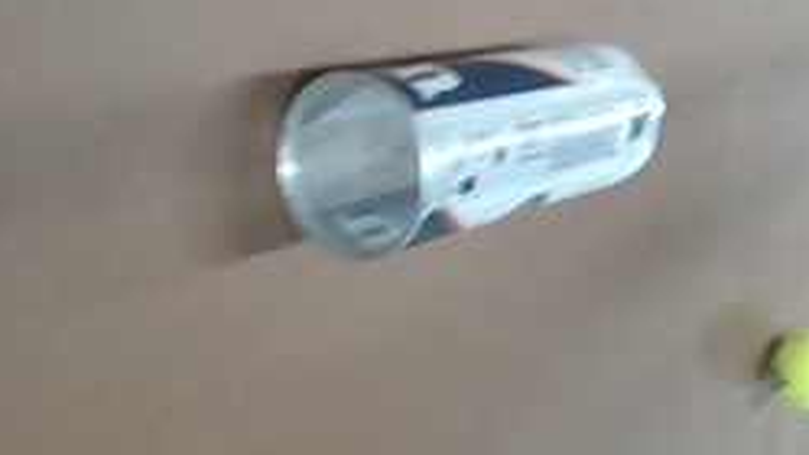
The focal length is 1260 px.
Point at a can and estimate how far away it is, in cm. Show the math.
Pixel: (469, 144)
Opposite edges: (460, 57), (480, 225)
Apparent size = sqrt((480 - 460)^2 + (225 - 57)^2) = 169 px
Physical size: about 7.2 cm
Depth = focal length * physical size / apparent size = 1260 * 7.2 / 169 = 53.7 cm
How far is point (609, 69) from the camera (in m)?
0.615
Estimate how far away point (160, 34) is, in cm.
45.3
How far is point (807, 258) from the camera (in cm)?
110.6
